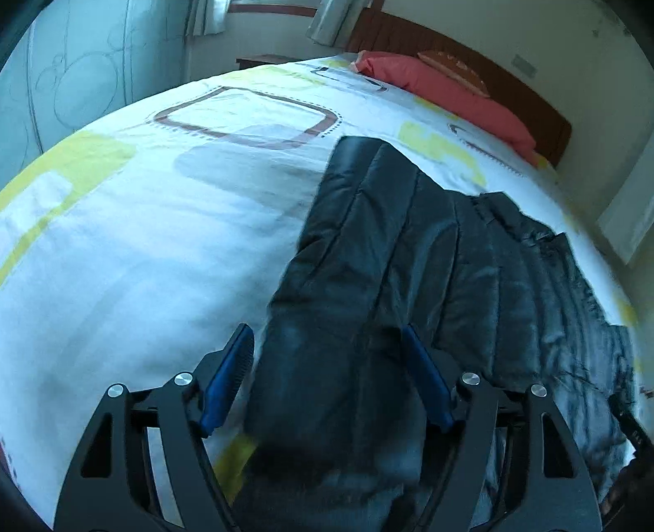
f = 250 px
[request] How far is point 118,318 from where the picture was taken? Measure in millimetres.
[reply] Roughly 104 mm from the viewpoint.
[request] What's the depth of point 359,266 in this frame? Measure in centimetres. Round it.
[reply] Roughly 12 cm.
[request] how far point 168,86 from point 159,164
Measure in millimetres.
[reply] Close to 2124 mm.
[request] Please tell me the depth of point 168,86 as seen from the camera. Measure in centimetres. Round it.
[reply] Close to 136 cm.
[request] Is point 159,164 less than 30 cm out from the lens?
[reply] Yes
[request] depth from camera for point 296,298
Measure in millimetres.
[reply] About 111 mm.
